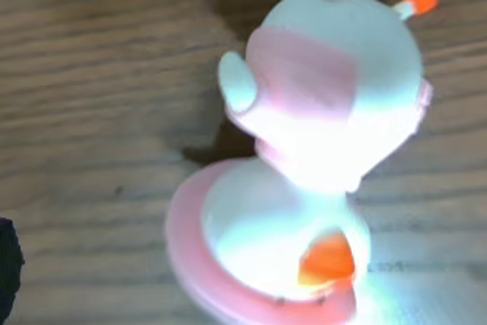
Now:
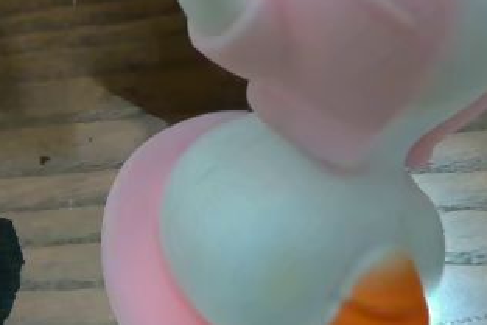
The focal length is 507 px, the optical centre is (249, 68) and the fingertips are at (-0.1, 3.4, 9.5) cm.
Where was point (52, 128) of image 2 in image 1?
[125, 169]
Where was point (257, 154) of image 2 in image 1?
[258, 179]
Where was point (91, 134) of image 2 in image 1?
[151, 173]
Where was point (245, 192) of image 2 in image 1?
[253, 198]
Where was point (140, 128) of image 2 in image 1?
[183, 169]
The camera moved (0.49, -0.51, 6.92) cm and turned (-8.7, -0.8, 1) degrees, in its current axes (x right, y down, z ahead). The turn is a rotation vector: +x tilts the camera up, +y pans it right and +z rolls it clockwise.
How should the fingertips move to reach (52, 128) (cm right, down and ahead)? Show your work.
Match in image 1: (125, 169)
Lens distortion: small
Without the rotation = (125, 169) rotated by (8.7, 0.8, -1) degrees = (136, 93)
Disparity in x = 136 − 52 = 84 px
Pixels from centre = 136 − 249 = -113 px
Depth = (focal length × move right − pixels from centre × move ahead) ÷ disparity = (507 × 0.49 − (-113) × 6.92) ÷ 84 = (248.43 − (-781.96)) ÷ 84 = 1030.39 ÷ 84 = 12.3 cm
Right of the camera = (x − centre x) × depth ÷ focal length = (52 − 249) × 12.3 ÷ 507 = -4.8 cm
Down from the camera = (y − centre y) × depth ÷ focal length = (128 − 68) × 12.3 ÷ 507 = 1.5 cm
Offset = (right, down, depth) − fingertips = (-4.8, 1.5, 12.3) − (-0.1, 3.4, 9.5) = (-4.7, -1.9, 2.8) cm
Between the fingers? no
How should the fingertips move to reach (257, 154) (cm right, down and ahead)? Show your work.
Match in image 1: (258, 179)
Lens distortion: small
Without the rotation = (258, 179) rotated by (8.7, 0.8, -1) degrees = (266, 100)
Disparity in y = 100 − 154 = -54 px
Pixels from centre = 100 − 68 = 32 px
Depth = (focal length × move down − pixels from centre × move ahead) ÷ disparity = (507 × (-0.51) − 32 × 6.92) ÷ (-54) = (-258.57 − 221.44) ÷ (-54) = -480.01 ÷ (-54) = 8.9 cm
Right of the camera = (x − centre x) × depth ÷ focal length = (257 − 249) × 8.9 ÷ 507 = 0.1 cm
Down from the camera = (y − centre y) × depth ÷ focal length = (154 − 68) × 8.9 ÷ 507 = 1.5 cm
Offset = (right, down, depth) − fingertips = (0.1, 1.5, 8.9) − (-0.1, 3.4, 9.5) = (0.2, -1.9, -0.6) cm
Between the fingers? no
